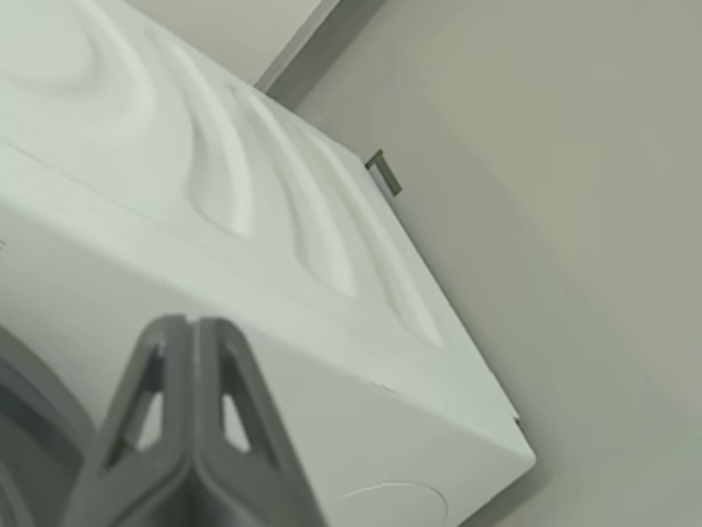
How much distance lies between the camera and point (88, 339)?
37.7 cm

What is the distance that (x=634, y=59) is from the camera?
64.1cm

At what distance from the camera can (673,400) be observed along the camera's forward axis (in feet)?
1.70

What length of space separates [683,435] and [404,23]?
0.48 m

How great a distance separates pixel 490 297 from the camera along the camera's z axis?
633mm

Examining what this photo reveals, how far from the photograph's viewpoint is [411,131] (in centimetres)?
77.2

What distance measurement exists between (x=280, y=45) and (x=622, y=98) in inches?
17.27

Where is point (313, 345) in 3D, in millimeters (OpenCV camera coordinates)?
(-21, 40, 426)

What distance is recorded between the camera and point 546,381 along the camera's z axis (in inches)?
22.65

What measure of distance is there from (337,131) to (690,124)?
1.110 feet

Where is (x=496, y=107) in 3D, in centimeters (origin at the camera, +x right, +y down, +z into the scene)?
(10.9, -12.4, 71.2)

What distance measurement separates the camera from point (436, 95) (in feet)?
2.51

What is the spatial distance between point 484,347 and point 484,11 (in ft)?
1.03

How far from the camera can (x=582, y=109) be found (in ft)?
2.14

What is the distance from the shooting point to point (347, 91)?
0.86 meters

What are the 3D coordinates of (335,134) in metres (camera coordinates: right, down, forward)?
(-0.019, -0.126, 0.845)
